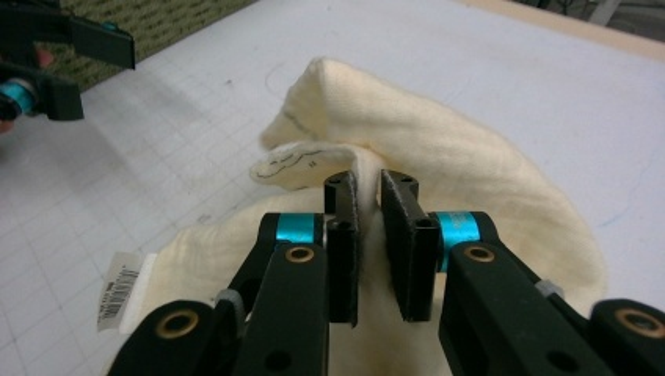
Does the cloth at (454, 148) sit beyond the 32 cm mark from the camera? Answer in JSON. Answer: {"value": false}
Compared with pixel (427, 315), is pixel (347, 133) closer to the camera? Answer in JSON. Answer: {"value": false}
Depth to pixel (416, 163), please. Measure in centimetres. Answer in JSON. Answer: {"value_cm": 16.4}
